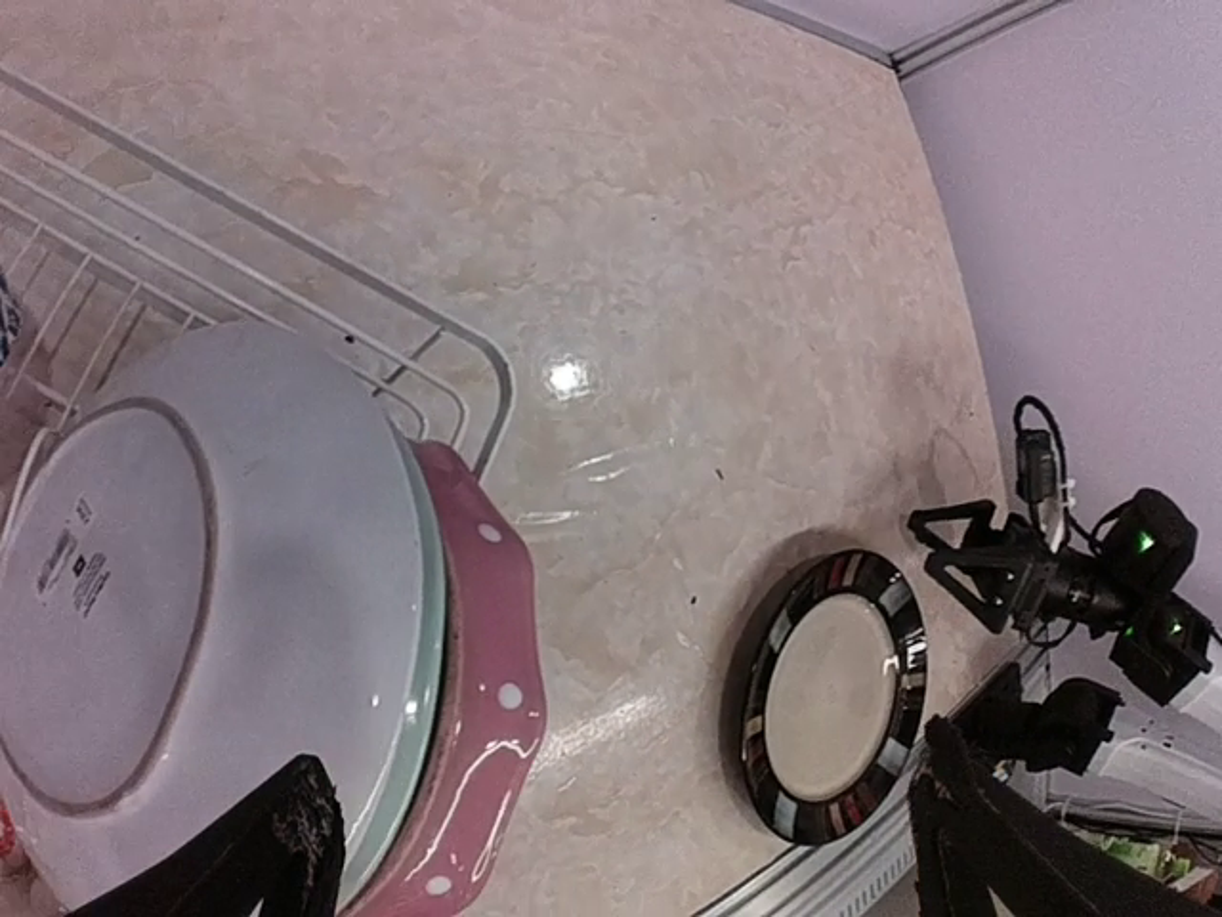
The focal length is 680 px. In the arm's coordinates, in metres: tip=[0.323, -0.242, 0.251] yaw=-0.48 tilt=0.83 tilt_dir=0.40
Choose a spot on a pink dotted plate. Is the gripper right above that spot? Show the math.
Pink dotted plate: pixel (434, 870)
Spot straight below the gripper: (450, 713)
Offset right in the picture ~ -0.007 m
Offset up in the picture ~ -0.042 m
Picture right, in the arm's axes = (cos(yaw), sin(yaw)) = (cos(-0.48), sin(-0.48)) = (0.887, -0.462)
Picture up, in the arm's axes = (-sin(yaw), cos(yaw)) = (0.462, 0.887)
Move = offset right * picture right + offset up * picture up = -0.007 * (0.887, -0.462) + (-0.042) * (0.462, 0.887) = (-0.026, -0.034) m
Goal = tip + move = (0.323, -0.242) + (-0.026, -0.034) = (0.297, -0.276) m
Distance to move = sqrt((-0.026)**2 + (-0.034)**2) = 0.043 m
Lined up (within 0.02 m)? 0.043 >= 0.02, so no
